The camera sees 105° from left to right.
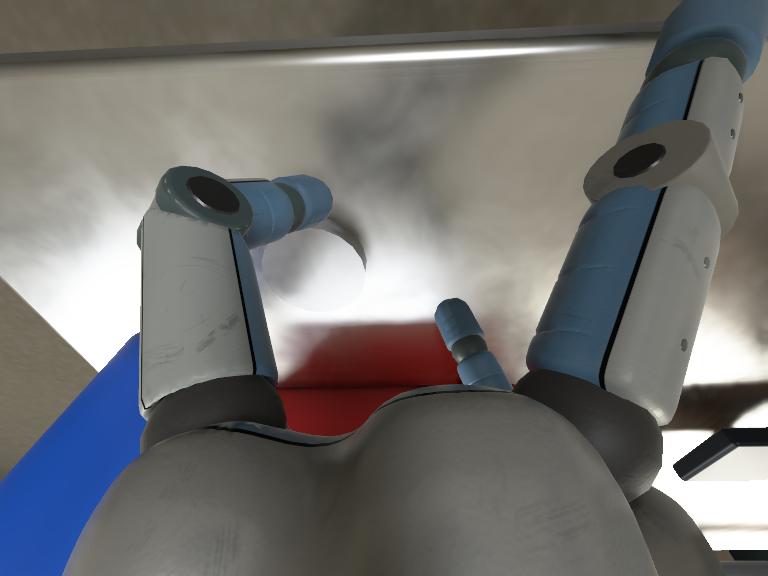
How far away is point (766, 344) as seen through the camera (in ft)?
0.88

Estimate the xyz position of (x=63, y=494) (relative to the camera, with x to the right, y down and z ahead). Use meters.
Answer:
(-0.175, 0.112, 0.162)

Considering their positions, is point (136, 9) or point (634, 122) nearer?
point (634, 122)

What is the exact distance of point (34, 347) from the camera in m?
1.57

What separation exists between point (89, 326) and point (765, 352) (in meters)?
0.61

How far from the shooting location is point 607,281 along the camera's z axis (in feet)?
0.17

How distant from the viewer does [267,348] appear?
0.06 m

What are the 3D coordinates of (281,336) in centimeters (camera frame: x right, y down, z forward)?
(-9.1, 4.3, 26.4)

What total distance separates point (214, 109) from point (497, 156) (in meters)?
0.16

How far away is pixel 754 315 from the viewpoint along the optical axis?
246 mm

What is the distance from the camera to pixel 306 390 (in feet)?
0.99

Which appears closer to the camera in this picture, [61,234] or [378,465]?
[378,465]

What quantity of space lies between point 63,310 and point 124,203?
0.14 m

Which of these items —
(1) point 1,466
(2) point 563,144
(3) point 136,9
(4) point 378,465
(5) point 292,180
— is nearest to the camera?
(4) point 378,465

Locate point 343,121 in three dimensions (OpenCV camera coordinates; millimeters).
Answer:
(-22, -89, 160)

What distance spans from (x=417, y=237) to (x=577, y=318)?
0.16 m

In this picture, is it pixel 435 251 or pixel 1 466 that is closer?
pixel 435 251

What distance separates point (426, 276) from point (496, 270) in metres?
0.05

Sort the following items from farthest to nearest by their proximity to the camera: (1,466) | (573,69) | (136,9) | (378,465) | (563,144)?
(1,466) > (136,9) > (563,144) > (573,69) > (378,465)

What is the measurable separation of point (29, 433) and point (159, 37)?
295.0 cm

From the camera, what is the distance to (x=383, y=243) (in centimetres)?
20.6

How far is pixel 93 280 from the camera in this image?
22.7 centimetres

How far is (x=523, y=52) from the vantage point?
0.14 m
